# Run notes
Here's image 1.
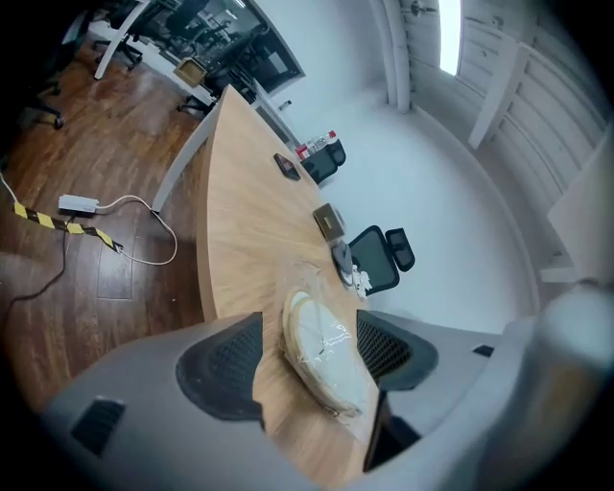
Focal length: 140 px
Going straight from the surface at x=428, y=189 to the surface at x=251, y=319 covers one thousand nine hundred ninety-four millimetres.
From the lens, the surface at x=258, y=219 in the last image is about one hundred ninety-seven millimetres away.
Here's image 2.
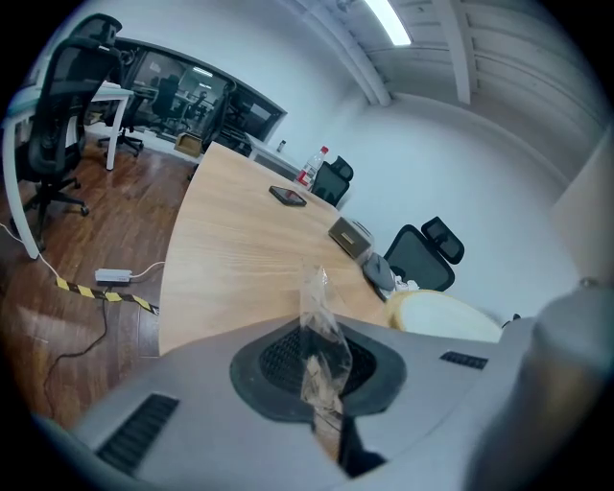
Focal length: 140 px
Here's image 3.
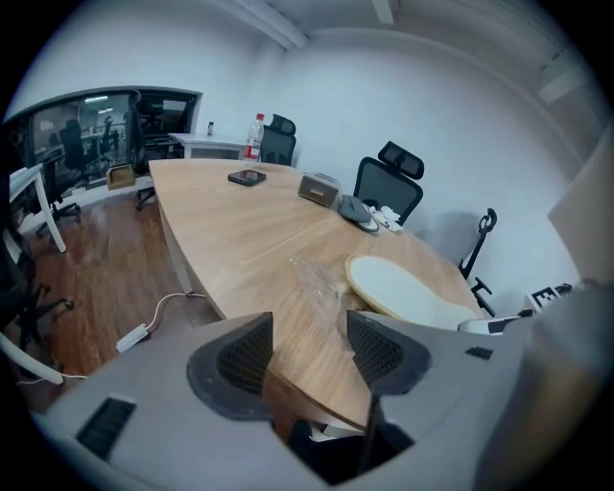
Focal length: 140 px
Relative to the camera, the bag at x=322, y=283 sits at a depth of one hundred ninety-two millimetres.
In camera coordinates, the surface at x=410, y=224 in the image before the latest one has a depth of eight hundred forty-eight millimetres.
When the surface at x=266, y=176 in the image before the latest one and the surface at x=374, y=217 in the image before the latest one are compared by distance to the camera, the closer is the surface at x=266, y=176 in the image before the latest one.
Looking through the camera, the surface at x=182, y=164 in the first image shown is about four hundred sixty-two millimetres away.
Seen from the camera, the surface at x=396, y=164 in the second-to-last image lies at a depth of one thousand four hundred thirty-one millimetres.
